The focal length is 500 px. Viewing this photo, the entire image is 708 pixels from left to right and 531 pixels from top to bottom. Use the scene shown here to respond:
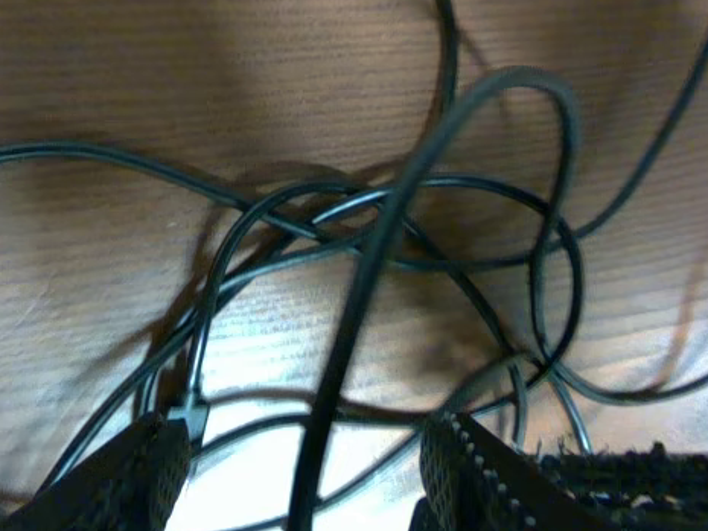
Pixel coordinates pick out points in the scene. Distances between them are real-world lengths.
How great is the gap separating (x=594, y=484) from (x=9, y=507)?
17.3cm

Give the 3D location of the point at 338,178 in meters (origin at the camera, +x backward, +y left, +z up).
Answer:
(-0.170, 0.006, 0.030)

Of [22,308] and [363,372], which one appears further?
[363,372]

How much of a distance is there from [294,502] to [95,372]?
0.280ft

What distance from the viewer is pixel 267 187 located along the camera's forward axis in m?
0.16

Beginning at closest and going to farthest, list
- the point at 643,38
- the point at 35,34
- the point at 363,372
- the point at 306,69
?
1. the point at 35,34
2. the point at 306,69
3. the point at 363,372
4. the point at 643,38

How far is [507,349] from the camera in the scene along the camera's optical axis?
207 millimetres

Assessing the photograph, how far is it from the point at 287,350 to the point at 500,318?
89 mm

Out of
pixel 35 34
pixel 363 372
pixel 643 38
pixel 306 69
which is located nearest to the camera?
pixel 35 34

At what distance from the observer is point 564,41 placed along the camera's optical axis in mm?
198

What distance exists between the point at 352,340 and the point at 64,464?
10.2cm

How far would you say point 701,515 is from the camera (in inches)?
5.12

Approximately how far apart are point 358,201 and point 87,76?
0.300 feet

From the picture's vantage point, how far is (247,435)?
0.17 meters

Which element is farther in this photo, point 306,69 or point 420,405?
point 420,405

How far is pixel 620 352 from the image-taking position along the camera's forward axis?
0.23 meters

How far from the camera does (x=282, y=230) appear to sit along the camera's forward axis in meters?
0.17

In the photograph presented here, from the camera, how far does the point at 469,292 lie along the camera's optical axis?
0.640 ft

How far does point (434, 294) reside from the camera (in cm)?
19.2

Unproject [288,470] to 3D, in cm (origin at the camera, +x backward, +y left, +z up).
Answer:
(-17.9, 2.4, -7.5)

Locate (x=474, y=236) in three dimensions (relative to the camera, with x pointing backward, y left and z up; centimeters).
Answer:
(-19.6, -4.6, 1.1)

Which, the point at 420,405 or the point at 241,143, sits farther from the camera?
the point at 420,405

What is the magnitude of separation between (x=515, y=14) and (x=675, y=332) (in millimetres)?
165
